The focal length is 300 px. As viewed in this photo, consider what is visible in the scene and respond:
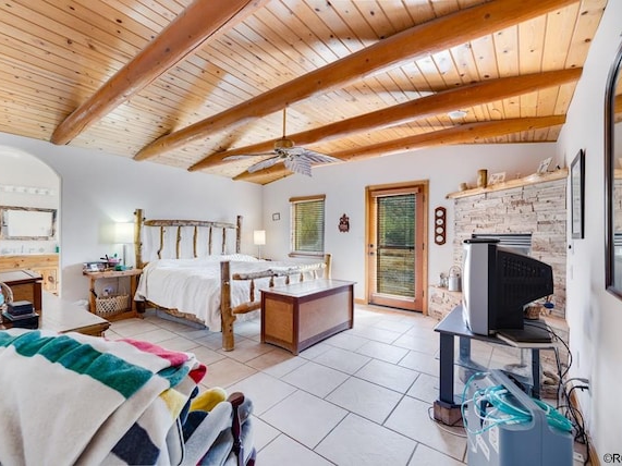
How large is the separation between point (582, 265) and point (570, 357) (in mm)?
800

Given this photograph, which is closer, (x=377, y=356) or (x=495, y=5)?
(x=495, y=5)

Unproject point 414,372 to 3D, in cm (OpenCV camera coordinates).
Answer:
(95, 129, 282)

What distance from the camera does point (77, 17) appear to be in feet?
7.23

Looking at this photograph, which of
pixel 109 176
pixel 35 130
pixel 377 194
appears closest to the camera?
pixel 35 130

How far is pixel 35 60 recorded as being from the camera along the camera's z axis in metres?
2.58

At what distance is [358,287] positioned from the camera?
18.3 ft

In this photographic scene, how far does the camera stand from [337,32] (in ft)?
7.64

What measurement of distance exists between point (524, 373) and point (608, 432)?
1.40 meters

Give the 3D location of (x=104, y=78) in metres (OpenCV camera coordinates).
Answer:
(-2.07, -1.54, 2.93)

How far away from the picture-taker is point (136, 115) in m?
3.70

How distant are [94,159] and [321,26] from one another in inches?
152

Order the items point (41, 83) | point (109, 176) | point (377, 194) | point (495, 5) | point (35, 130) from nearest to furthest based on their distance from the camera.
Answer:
1. point (495, 5)
2. point (41, 83)
3. point (35, 130)
4. point (109, 176)
5. point (377, 194)

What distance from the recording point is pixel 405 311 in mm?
5025

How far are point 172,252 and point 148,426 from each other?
495 cm

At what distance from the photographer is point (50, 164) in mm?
3900

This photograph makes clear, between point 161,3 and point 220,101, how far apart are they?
1.43m

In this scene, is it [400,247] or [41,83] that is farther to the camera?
[400,247]

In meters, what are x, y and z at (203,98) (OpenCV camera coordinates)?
(-1.25, -1.56, 3.44)

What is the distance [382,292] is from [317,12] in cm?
437

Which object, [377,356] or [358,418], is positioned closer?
[358,418]

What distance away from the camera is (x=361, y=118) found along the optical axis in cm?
356

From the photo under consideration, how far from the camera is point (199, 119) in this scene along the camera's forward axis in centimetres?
393
